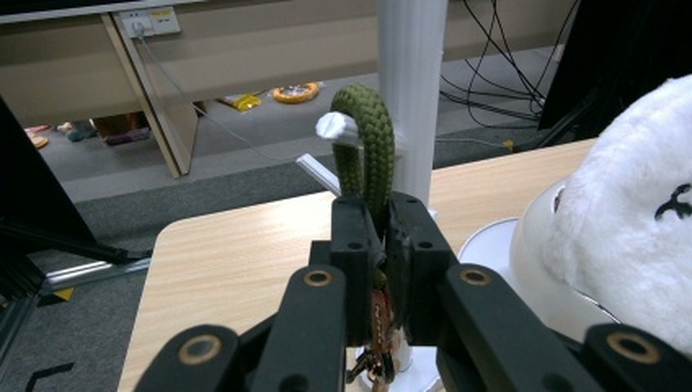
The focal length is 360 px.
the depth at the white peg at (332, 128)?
0.09 meters
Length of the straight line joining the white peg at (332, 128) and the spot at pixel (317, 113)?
1.99 meters
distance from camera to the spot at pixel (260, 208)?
0.40 meters
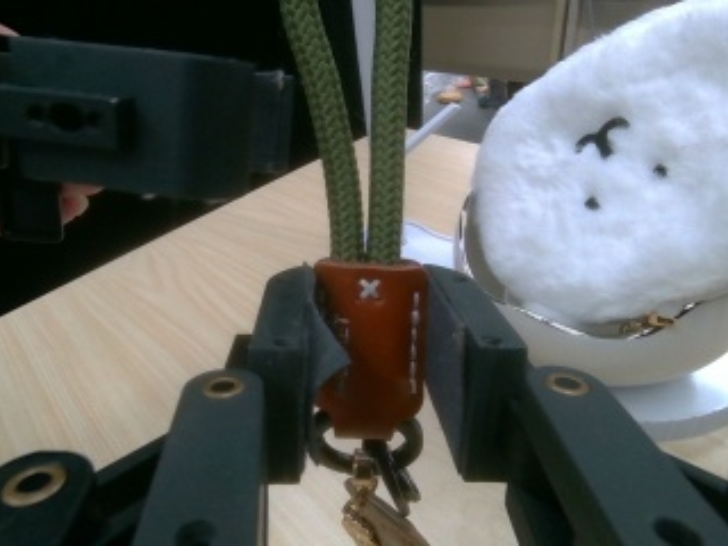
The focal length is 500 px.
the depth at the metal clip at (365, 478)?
0.10 meters
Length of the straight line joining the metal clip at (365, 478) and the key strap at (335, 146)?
0.06 meters
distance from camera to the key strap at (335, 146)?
0.08 meters
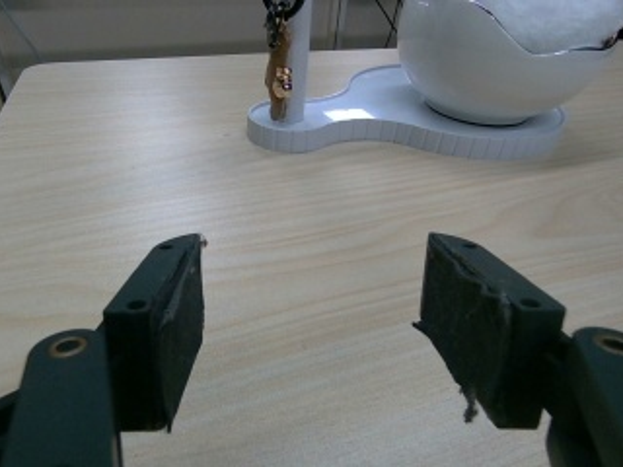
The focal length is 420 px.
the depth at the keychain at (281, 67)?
0.26 meters
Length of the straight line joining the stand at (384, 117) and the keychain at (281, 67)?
0.08 meters
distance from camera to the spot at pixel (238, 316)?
0.16 meters
